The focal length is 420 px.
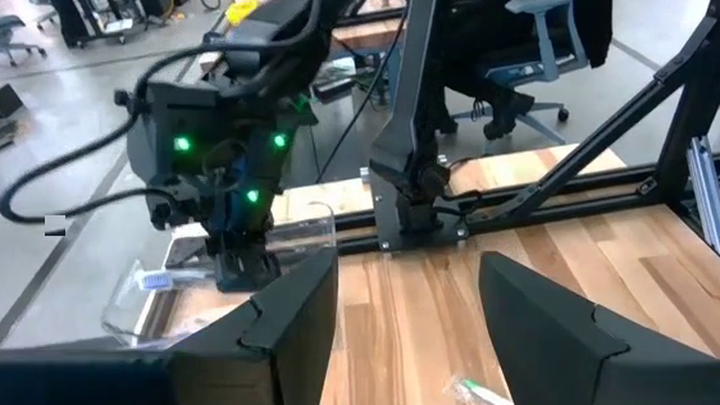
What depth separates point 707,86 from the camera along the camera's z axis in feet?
1.538

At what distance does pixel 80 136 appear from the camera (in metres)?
3.125

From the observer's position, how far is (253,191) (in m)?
0.375

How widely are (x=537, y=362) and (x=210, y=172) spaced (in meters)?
0.317

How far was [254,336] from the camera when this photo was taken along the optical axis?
0.209ft

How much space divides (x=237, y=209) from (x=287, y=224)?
0.920 feet

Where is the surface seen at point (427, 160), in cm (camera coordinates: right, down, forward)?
(8.5, -5.3, 52.3)

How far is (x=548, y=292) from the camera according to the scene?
0.078m

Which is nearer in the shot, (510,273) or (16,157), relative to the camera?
(510,273)

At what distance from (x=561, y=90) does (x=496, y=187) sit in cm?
228.2

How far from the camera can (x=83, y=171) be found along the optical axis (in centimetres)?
275.3

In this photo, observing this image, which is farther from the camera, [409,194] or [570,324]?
[409,194]

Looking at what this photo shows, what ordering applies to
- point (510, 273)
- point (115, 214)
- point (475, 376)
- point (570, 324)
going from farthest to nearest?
point (115, 214), point (475, 376), point (510, 273), point (570, 324)

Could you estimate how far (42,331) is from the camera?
1747 millimetres

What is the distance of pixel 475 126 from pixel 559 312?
2490mm

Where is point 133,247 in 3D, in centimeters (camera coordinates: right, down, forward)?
(-111.8, 22.5, 208.6)

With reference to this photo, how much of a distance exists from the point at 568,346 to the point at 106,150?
11.161ft

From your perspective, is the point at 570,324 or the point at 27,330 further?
the point at 27,330

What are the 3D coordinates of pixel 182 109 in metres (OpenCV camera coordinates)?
(-0.129, -0.068, 0.307)

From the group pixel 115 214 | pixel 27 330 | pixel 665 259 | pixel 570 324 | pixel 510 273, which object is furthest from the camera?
pixel 115 214

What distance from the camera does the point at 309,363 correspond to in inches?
2.98

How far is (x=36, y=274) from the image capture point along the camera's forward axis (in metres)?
2.038

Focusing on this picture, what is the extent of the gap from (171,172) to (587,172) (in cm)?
58.7
